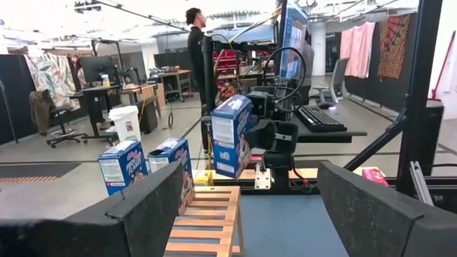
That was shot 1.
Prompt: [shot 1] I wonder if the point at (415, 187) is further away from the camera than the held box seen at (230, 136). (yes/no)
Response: Yes.

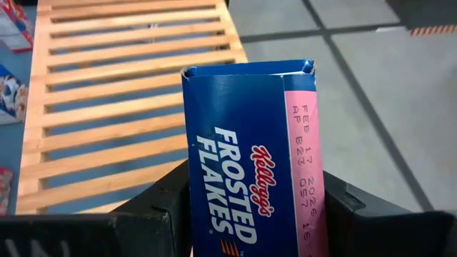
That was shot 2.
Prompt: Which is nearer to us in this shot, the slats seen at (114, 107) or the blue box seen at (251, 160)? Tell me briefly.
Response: the blue box

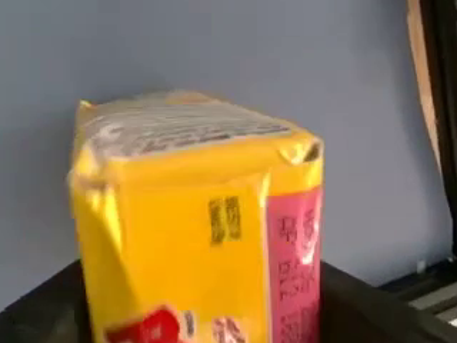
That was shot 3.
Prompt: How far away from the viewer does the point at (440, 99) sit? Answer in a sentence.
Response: It's roughly 22.2cm from the lens.

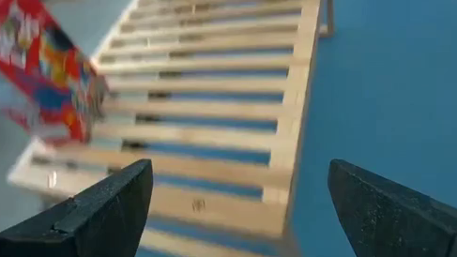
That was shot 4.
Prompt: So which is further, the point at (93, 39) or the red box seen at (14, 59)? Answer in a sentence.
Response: The point at (93, 39) is further.

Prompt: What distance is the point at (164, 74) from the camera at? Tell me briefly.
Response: Roughly 29.5cm.

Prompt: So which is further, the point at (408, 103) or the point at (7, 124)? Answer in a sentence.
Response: The point at (7, 124) is further.

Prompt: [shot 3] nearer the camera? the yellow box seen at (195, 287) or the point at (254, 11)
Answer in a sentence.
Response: The nearer one is the yellow box seen at (195, 287).

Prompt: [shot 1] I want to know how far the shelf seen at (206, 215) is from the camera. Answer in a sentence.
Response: The shelf seen at (206, 215) sits about 40.4cm away.

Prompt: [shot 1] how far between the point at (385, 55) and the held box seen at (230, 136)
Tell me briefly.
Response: Straight line: 527.7cm.

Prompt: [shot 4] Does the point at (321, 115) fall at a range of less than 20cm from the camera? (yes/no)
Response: No.

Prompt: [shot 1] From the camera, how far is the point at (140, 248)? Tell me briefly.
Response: Roughly 6.9cm from the viewpoint.

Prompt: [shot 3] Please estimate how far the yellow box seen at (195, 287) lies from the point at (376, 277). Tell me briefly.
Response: Around 18.9cm, point to point.

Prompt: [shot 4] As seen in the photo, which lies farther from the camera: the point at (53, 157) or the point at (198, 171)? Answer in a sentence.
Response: I think the point at (53, 157).

